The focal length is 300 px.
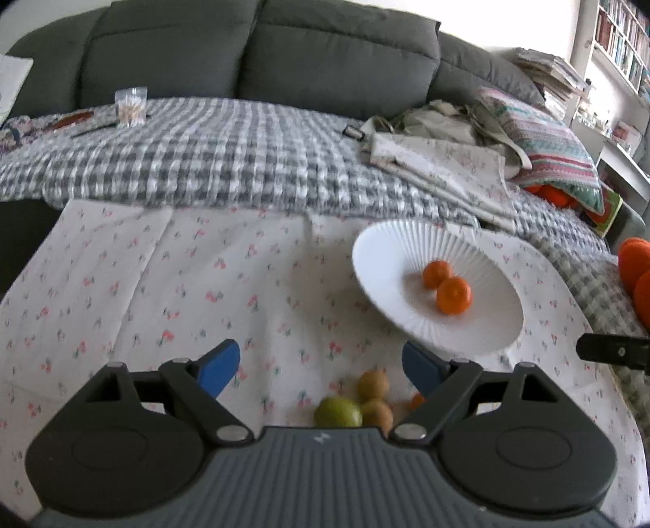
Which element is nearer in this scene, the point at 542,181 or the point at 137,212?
the point at 137,212

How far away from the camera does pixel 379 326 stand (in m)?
0.289

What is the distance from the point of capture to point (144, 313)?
0.248 m

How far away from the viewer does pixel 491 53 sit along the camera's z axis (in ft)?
2.558

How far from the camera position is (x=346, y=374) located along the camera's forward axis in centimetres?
24.4

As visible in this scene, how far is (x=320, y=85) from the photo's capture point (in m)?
0.735

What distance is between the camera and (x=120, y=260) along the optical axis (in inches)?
11.40

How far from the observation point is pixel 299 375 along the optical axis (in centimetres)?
23.5

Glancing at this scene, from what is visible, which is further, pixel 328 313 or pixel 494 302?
pixel 494 302

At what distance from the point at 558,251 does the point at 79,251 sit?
0.723 metres

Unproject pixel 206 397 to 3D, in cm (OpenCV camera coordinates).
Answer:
(-3.1, 3.4, 7.3)

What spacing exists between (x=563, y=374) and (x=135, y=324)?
0.471m

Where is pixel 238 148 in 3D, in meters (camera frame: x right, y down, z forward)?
(-0.123, -0.185, 0.413)

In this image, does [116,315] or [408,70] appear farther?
[408,70]

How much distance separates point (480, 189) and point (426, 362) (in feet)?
1.734

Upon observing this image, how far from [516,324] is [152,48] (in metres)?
1.086

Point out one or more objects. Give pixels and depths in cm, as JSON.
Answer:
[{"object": "white cherry-print cloth", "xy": [162, 284], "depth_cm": 27.9}]

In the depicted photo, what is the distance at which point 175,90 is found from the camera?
2.254ft
